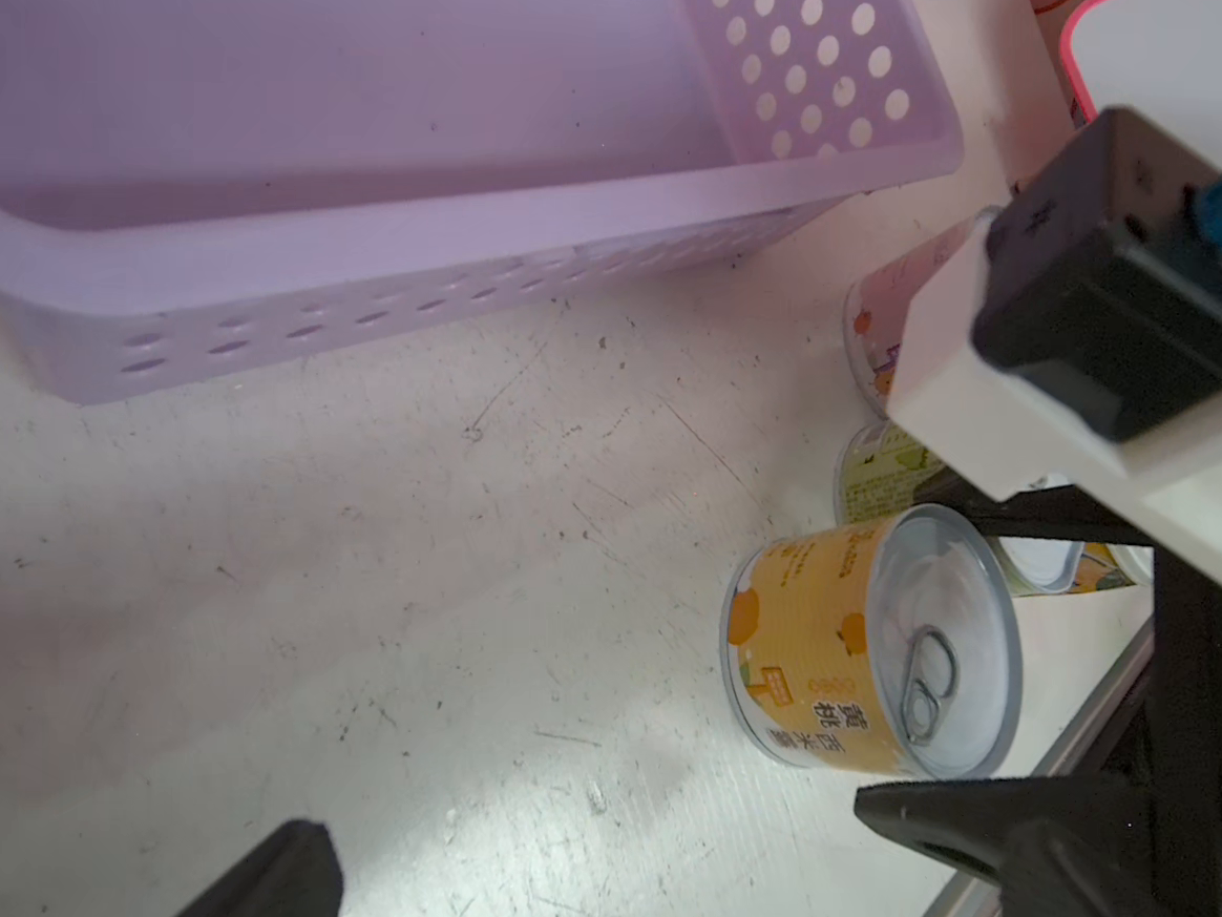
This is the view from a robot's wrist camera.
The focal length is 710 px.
Lengthwise, the yellow can at (869,636) comes in at around 9 centimetres.
In the depth comparison of the pink-labelled can at (877,303) and the yellow can at (869,636), the closer one is the yellow can.
